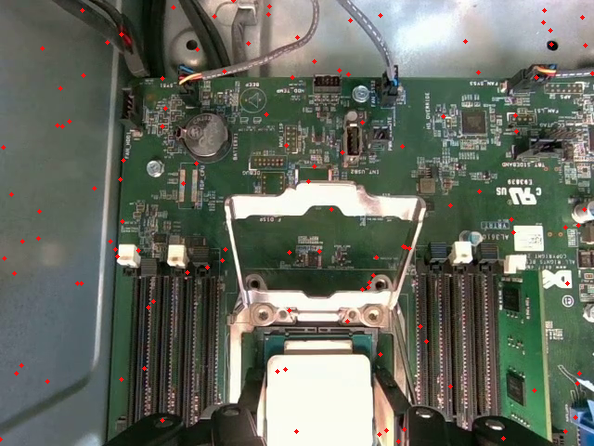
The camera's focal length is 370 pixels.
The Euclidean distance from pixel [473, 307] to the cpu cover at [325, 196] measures 93 mm.
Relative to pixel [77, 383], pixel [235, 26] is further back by 51 mm.
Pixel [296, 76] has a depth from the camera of 172 mm.
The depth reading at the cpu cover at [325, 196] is 109 mm.
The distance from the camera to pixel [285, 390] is 146 mm.
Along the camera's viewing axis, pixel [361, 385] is 145 mm out.
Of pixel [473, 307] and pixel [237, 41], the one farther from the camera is pixel [237, 41].
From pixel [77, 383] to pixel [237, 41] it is 175 mm.
